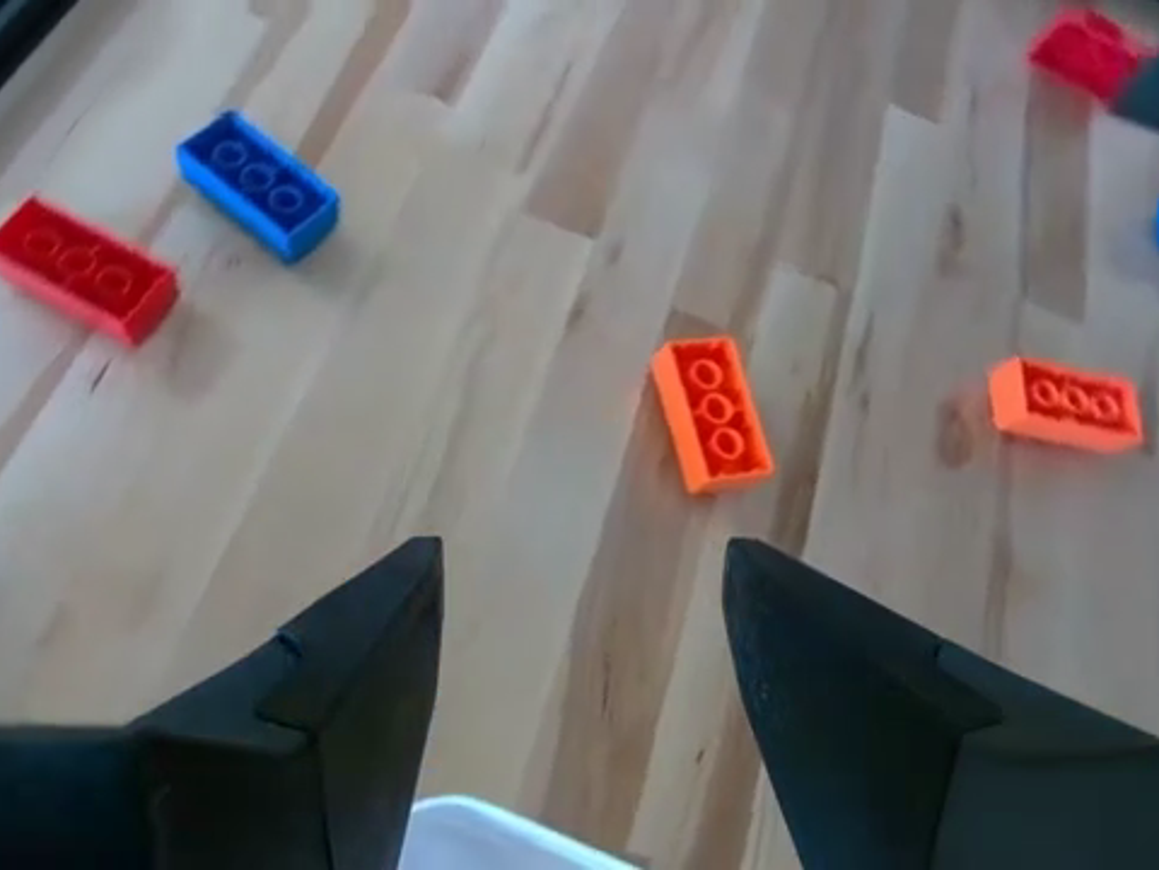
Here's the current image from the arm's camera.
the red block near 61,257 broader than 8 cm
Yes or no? no
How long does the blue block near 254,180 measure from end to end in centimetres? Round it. 7 cm
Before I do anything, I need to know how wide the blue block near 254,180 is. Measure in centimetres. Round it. 4 cm
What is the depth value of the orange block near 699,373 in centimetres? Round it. 35 cm
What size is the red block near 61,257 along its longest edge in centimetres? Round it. 7 cm
